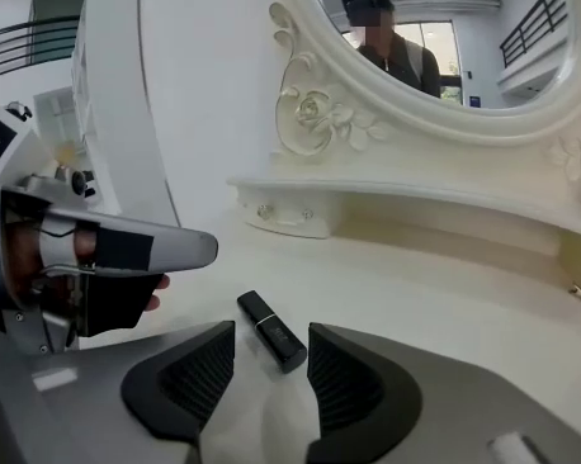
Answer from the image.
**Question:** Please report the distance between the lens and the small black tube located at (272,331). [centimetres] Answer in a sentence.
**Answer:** I'd say 13 cm.

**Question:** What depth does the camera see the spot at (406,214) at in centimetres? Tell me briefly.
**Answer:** Around 29 cm.

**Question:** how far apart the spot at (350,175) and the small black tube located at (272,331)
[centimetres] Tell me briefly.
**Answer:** Best guess: 28 cm.

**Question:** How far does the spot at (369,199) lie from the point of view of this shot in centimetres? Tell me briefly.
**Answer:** Estimated at 32 cm.

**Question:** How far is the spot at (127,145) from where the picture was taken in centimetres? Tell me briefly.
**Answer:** 62 cm, roughly.

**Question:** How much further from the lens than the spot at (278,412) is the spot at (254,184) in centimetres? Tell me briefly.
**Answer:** by 18 cm

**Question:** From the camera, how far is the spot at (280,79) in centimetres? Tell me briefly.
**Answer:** 33 cm from the camera.

